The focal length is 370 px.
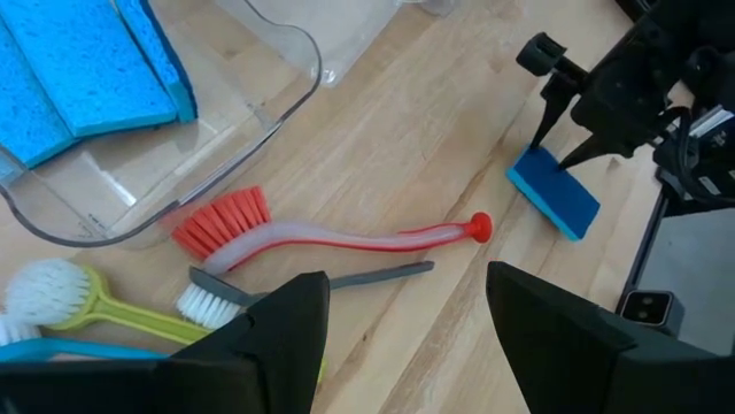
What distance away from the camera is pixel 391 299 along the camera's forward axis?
0.318 metres

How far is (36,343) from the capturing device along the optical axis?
0.676 ft

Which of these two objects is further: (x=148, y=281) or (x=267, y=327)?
(x=148, y=281)

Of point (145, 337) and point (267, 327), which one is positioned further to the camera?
point (145, 337)

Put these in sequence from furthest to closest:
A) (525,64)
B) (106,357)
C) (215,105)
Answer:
1. (525,64)
2. (215,105)
3. (106,357)

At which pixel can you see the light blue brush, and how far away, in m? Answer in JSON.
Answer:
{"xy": [69, 350], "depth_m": 0.218}

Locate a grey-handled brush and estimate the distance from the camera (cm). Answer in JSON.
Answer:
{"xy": [384, 274], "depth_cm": 30.8}

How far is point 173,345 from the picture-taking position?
0.250m

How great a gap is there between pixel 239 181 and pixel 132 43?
0.394ft

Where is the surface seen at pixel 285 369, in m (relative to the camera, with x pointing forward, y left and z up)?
(0.070, 0.016, -0.030)

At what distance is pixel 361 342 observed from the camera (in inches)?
11.80

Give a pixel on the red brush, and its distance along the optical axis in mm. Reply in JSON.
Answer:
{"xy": [334, 235], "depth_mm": 295}

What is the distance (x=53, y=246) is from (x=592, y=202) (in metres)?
0.497

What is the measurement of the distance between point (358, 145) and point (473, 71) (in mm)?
176

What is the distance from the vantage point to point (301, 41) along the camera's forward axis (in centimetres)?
34.0

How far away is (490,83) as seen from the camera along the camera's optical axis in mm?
422

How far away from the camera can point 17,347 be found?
199 millimetres

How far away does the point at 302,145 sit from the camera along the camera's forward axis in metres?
0.319

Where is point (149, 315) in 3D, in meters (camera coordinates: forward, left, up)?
(0.233, 0.140, -0.066)

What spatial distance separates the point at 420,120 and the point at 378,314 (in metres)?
0.193

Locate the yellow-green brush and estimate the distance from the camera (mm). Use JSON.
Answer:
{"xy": [105, 304], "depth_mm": 225}
